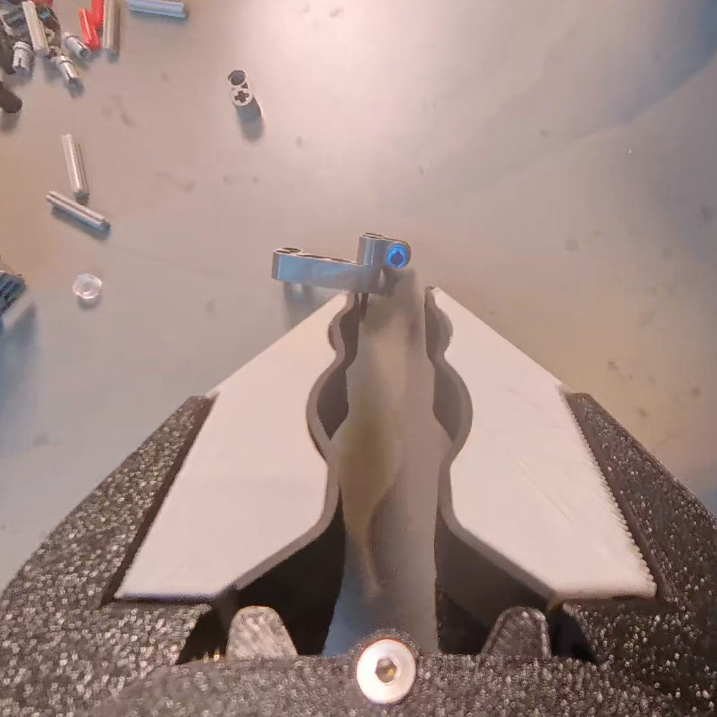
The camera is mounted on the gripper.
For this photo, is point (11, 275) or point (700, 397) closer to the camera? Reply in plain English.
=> From the camera's viewpoint, the closer of point (11, 275) and point (700, 397) is point (700, 397).
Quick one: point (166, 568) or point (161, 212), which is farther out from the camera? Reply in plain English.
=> When point (161, 212) and point (166, 568) are compared by camera distance, the farther is point (161, 212).
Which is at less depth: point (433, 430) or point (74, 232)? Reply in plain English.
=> In this photo, of point (433, 430) and point (74, 232), the one closer to the camera is point (433, 430).
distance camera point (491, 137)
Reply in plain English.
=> From the viewpoint of this photo, point (491, 137) is 16.2 cm away.
